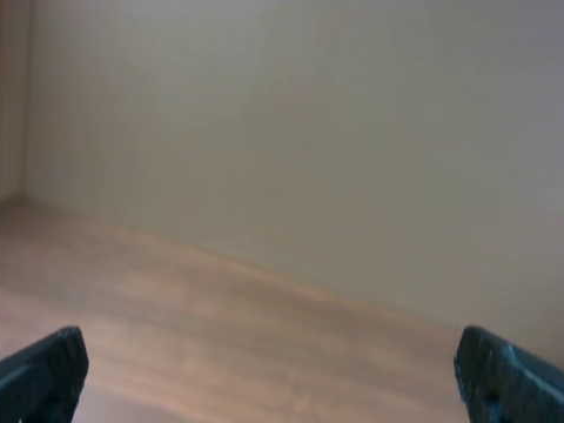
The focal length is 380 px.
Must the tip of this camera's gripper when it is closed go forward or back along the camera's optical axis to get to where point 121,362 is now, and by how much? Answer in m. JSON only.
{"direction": "forward", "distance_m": 0.406}

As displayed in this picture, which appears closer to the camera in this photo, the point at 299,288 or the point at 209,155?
the point at 209,155

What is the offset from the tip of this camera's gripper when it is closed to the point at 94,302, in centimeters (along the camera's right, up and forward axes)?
(-28.9, -10.8, 48.9)

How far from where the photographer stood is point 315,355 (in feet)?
2.041

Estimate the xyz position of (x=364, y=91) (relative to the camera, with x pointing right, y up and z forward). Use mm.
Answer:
(144, 210, 667)

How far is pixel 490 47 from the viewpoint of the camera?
62.3cm

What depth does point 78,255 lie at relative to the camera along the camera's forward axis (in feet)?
2.217

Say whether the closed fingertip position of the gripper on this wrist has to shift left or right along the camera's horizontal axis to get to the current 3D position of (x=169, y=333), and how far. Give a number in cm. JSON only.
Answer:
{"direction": "left", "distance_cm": 16.8}

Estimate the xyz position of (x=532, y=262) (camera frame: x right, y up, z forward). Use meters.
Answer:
(0.495, -0.101, 0.755)

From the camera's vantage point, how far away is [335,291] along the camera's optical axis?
2.677ft

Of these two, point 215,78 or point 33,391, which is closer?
point 33,391

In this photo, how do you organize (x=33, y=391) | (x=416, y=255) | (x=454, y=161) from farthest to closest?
(x=416, y=255) > (x=454, y=161) > (x=33, y=391)

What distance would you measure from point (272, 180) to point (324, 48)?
0.834 feet

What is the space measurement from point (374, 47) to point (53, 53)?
0.581m

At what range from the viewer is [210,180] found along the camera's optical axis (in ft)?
2.485

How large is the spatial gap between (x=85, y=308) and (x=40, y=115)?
0.419 metres

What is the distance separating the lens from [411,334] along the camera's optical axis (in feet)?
2.485

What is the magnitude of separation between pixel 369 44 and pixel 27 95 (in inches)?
25.61

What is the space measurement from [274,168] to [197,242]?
0.235 m

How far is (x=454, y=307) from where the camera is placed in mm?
810

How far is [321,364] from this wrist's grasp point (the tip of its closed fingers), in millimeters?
557

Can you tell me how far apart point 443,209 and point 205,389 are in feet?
1.735

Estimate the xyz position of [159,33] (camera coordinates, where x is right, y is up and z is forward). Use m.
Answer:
(-0.216, 0.313, 0.663)

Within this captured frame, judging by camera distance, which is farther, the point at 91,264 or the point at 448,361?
the point at 448,361

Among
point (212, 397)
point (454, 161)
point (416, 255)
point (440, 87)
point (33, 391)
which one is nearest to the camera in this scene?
point (33, 391)

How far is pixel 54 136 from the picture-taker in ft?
2.473

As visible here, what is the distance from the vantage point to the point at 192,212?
787mm
